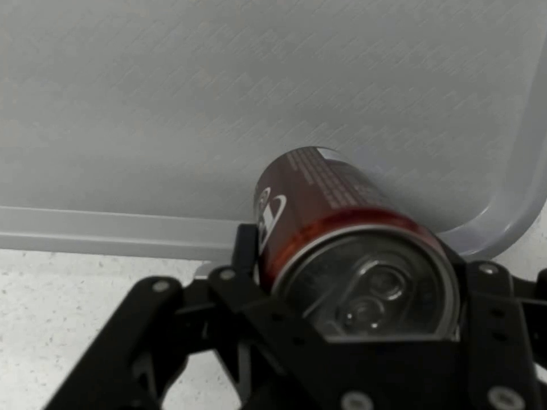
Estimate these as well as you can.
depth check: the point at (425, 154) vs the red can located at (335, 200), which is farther Looks like the point at (425, 154).
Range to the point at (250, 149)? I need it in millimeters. The point at (250, 149) sits about 240 millimeters away.
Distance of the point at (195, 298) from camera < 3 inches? no
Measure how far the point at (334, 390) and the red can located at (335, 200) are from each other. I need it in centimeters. Just about 7.5 centimeters.
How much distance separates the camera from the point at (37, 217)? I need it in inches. It's 9.5 inches away.
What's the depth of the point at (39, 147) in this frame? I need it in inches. Depth: 9.1 inches.
